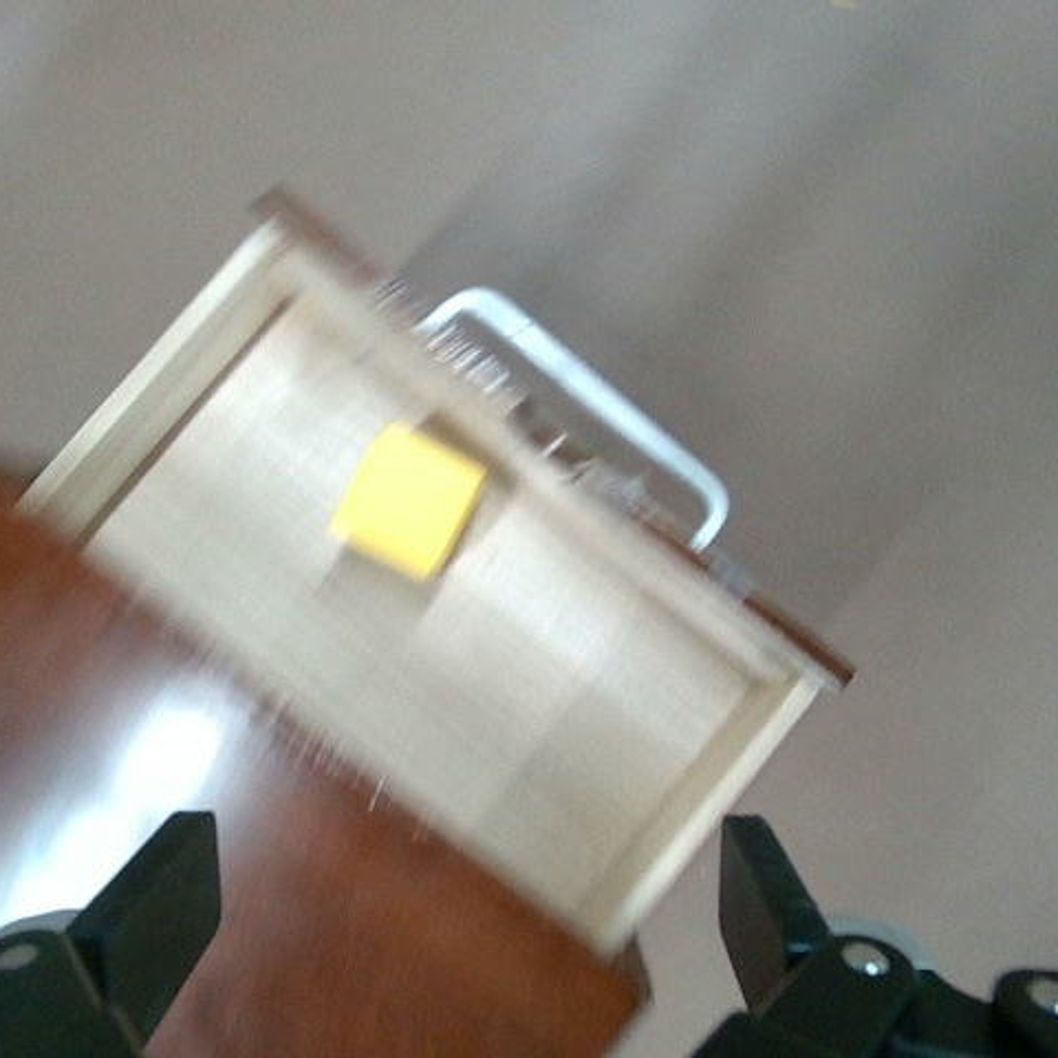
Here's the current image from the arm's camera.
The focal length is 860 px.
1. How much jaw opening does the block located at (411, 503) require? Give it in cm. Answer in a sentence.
The block located at (411, 503) has a width of 5.9 cm.
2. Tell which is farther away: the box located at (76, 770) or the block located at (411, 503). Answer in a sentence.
Between the box located at (76, 770) and the block located at (411, 503), the one lying at greater depth is the block.
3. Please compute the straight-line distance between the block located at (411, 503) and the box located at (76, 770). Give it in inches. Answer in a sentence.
A string stretched from the block located at (411, 503) to the box located at (76, 770) would measure 7.1 in.
